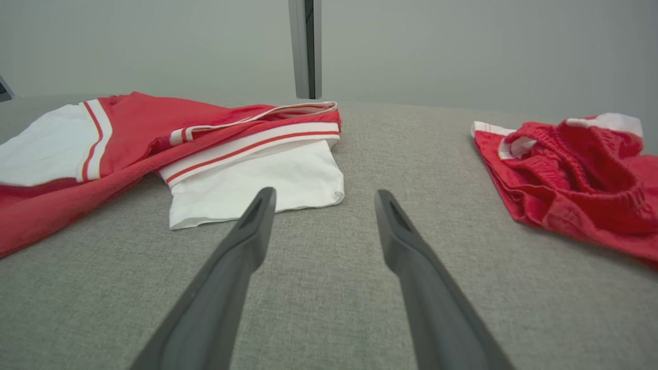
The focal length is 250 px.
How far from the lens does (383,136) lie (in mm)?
281

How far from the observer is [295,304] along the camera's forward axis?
0.456ft

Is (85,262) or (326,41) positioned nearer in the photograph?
(85,262)

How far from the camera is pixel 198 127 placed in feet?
0.668

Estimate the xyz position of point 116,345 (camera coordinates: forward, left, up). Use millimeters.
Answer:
(122, 108, -84)

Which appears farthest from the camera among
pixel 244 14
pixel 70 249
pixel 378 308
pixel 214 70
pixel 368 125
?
pixel 214 70

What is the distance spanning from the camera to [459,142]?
0.901ft

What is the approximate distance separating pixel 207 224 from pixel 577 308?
23.8 centimetres

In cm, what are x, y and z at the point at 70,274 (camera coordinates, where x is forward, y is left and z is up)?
(15.0, 16.1, -5.9)

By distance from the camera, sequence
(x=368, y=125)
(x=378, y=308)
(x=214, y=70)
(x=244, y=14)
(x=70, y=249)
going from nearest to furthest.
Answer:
1. (x=378, y=308)
2. (x=70, y=249)
3. (x=368, y=125)
4. (x=244, y=14)
5. (x=214, y=70)

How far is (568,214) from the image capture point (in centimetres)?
16.1

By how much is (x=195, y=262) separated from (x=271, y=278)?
0.051 meters

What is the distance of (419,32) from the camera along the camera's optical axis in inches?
22.00

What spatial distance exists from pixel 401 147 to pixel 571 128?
142 millimetres

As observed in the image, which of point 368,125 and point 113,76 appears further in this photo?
point 113,76

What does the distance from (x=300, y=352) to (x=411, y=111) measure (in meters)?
0.323

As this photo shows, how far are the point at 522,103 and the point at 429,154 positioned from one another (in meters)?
0.546

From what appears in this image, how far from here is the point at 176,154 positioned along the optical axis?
202 millimetres

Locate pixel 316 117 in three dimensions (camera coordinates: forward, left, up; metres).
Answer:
(0.238, 0.011, 0.060)

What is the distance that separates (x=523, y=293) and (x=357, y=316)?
3.95 inches

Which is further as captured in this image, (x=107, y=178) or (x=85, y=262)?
(x=107, y=178)

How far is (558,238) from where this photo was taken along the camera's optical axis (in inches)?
6.89

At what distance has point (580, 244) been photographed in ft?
0.561
